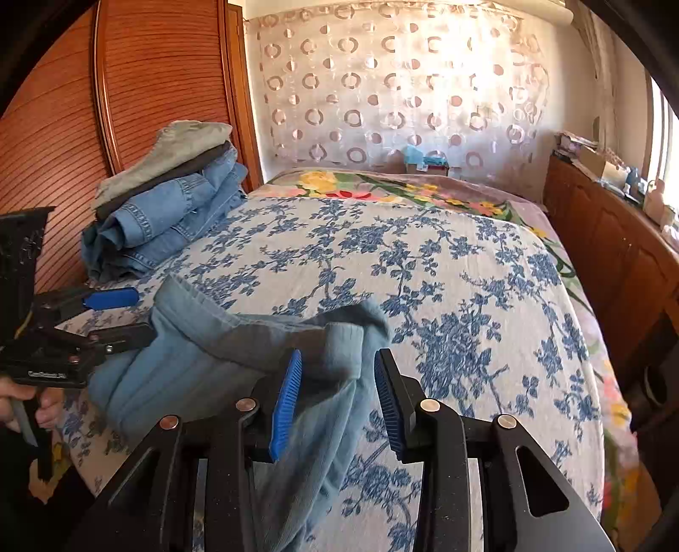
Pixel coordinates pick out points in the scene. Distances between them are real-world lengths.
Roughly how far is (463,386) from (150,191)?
1.241 feet

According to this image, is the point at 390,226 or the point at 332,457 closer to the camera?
the point at 332,457

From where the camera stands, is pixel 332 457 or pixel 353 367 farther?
pixel 353 367

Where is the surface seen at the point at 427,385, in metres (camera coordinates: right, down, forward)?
(0.061, 0.065, 0.163)

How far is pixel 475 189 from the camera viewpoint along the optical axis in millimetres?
1117

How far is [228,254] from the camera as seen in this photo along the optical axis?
0.306 metres

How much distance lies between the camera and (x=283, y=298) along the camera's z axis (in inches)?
9.36

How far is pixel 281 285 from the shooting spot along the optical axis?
0.252 metres

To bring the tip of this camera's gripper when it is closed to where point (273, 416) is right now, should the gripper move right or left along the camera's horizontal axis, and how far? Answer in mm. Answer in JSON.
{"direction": "left", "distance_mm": 21}

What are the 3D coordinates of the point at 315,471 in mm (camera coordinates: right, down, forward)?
(-11, 97, 115)

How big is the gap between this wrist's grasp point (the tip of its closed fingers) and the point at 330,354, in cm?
1.6

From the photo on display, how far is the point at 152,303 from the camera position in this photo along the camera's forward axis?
0.812ft

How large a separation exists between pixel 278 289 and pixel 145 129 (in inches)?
37.96

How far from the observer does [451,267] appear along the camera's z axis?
256 millimetres

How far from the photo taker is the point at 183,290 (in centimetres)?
19.8

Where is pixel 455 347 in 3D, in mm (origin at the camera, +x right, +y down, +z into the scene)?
(91, 44, 183)

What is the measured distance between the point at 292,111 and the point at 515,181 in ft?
6.196

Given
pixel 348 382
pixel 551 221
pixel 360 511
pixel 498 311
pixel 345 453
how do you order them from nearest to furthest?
pixel 360 511 → pixel 345 453 → pixel 348 382 → pixel 498 311 → pixel 551 221

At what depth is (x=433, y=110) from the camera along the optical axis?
151.1 centimetres

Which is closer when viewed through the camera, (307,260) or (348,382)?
(348,382)

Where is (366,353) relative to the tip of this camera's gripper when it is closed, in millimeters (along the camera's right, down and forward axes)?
(19, 6, 41)

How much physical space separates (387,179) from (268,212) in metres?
1.006

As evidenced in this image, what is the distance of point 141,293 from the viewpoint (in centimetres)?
26.4

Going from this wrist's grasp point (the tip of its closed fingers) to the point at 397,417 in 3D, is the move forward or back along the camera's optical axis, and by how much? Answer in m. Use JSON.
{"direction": "back", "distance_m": 0.054}

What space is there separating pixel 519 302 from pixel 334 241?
21.5cm

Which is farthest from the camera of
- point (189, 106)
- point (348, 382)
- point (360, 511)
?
point (189, 106)

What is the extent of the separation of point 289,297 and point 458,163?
1.989 meters
